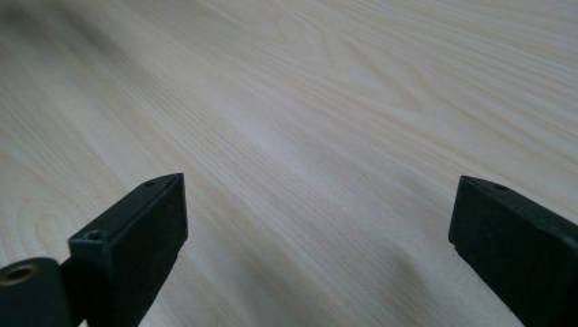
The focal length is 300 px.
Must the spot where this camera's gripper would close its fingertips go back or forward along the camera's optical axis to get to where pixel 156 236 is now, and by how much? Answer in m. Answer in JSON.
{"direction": "back", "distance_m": 0.042}

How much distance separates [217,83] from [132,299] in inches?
5.31

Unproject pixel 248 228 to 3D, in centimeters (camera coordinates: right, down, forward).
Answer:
(-1.7, 2.8, 12.6)

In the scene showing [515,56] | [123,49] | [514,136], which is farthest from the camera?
[123,49]

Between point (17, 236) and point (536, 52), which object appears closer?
point (17, 236)

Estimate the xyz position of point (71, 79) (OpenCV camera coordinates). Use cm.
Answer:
(-13.4, -5.2, 18.2)

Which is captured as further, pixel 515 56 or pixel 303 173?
pixel 515 56

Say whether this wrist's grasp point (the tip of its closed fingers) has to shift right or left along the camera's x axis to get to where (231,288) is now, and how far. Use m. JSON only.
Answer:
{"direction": "left", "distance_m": 0.031}

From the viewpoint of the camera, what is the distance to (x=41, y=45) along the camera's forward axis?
0.202m

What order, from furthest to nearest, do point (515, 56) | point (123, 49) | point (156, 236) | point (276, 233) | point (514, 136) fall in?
1. point (123, 49)
2. point (515, 56)
3. point (514, 136)
4. point (276, 233)
5. point (156, 236)

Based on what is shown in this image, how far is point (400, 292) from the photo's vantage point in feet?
0.362

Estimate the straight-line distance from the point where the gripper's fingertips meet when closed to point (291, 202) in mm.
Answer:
24

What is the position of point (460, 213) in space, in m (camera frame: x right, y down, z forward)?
(0.051, 0.015, 0.087)

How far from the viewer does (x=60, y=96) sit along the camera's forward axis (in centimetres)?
17.4

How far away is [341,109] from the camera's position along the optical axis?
159mm

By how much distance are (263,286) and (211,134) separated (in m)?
0.080

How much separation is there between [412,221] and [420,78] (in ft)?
0.290

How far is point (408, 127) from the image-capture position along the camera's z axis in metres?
0.151

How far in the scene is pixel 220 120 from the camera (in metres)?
0.159

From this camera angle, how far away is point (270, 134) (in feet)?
0.499

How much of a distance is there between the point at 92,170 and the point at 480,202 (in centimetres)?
16.2

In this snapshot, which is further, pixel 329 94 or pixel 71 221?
pixel 329 94

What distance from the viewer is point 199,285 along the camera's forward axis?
115mm

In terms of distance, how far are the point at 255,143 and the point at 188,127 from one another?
3.8 cm

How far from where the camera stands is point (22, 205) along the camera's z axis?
5.40 inches

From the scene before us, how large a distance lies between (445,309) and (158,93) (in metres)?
0.174

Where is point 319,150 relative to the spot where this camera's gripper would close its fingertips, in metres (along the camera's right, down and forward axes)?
(0.006, -0.013, 0.033)
